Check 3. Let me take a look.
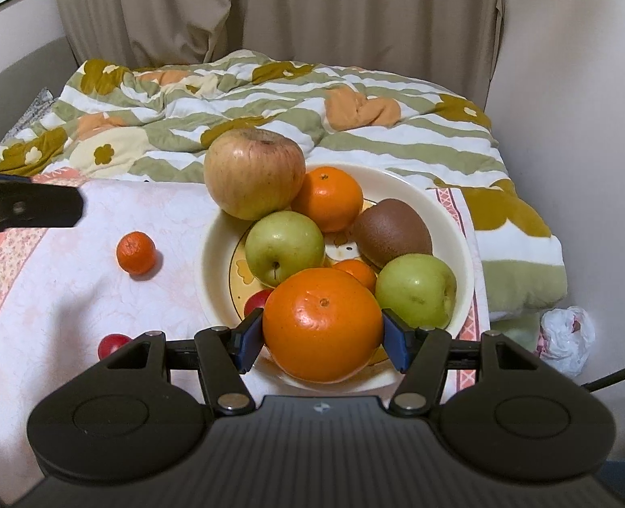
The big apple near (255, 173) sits 18.7 cm from the camera.
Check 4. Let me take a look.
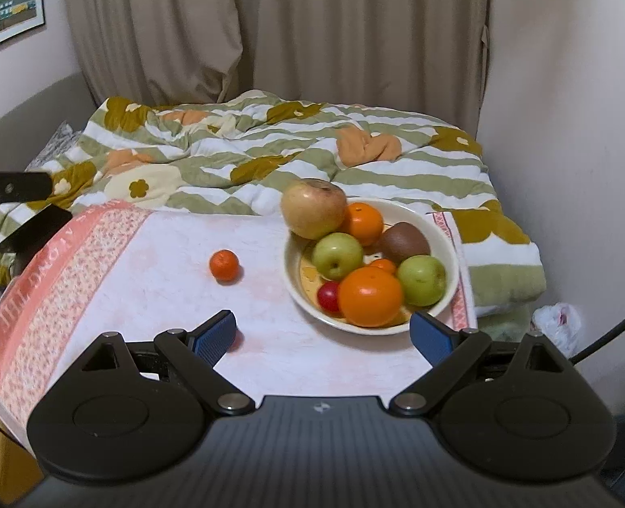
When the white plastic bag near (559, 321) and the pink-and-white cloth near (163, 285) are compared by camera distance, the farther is the white plastic bag.
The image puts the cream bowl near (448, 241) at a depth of 34.0 cm.
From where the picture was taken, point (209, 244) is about 39.7 cm away.
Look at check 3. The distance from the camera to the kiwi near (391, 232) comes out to 21.2 cm.
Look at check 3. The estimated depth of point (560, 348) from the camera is 43.7 cm.
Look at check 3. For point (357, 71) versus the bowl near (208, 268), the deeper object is point (357, 71).
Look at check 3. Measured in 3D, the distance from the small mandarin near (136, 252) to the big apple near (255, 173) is 12.4 cm.
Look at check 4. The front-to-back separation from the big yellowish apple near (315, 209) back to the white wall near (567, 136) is 23.2 cm.
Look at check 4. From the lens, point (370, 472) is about 3.9 cm away.
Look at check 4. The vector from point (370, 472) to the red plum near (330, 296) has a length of 26.1 cm.
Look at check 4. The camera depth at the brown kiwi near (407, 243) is 33.0 cm.
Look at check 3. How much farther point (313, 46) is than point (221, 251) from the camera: 88.8 cm.
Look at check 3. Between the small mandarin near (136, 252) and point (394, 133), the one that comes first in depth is the small mandarin near (136, 252).
